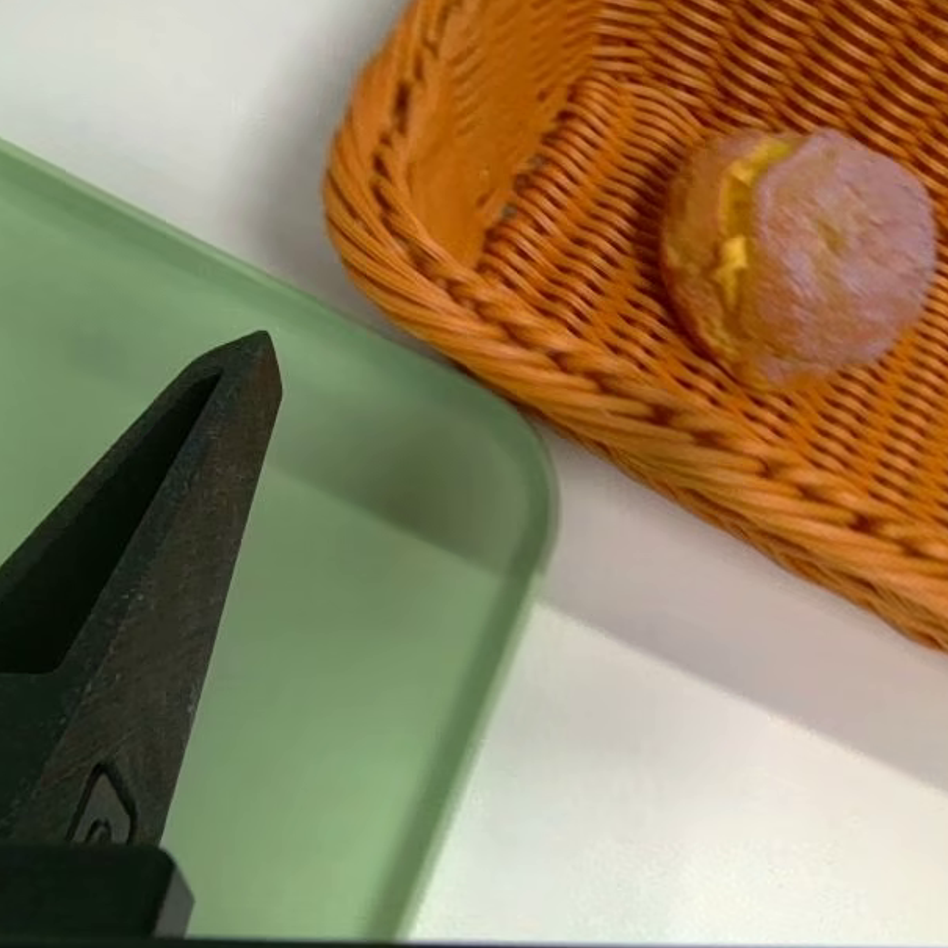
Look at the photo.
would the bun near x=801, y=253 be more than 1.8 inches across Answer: yes
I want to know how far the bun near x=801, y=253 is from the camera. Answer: about 26.1 centimetres
